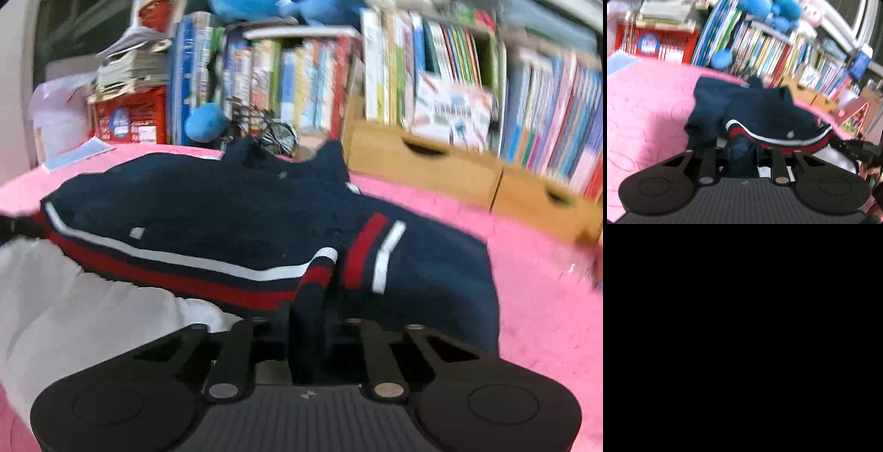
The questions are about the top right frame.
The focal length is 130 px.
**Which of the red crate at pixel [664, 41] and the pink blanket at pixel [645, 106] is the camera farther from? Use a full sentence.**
Ranking the red crate at pixel [664, 41] and the pink blanket at pixel [645, 106] by depth, the farther comes out as the red crate.

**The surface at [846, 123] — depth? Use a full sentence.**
The range from the camera to the surface at [846, 123] is 56.0 cm.

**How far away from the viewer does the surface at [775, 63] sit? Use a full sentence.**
Seen from the camera, the surface at [775, 63] lies at a depth of 51.9 cm.

